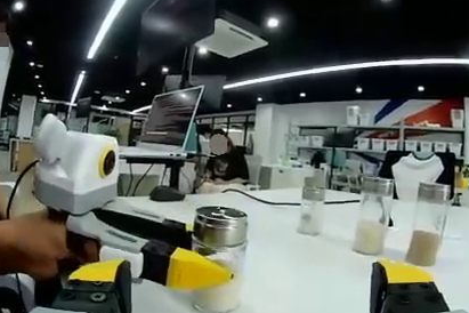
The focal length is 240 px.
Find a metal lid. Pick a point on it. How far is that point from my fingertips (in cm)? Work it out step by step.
Where the fingertips would meet: at (270, 254), depth ~ 12.8 cm
Metal lid: at (221, 225), depth ~ 17.2 cm
Forward = object depth - fingertip depth = 17.2 - 12.8 = 4.4 cm
Right of the fingertips ~ -3.2 cm
Down from the fingertips ~ -0.5 cm
Total distance = sqrt(forward**2 + right**2 + down**2) = sqrt(4.4**2 + (-3.2)**2 + (-0.5)**2) = 5.5 cm
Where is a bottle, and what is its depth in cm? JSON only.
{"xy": [375, 202], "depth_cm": 32.4}
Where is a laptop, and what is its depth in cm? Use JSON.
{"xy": [170, 119], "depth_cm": 85.0}
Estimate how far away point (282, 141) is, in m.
5.968
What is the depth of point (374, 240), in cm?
31.9
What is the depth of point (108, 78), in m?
5.217
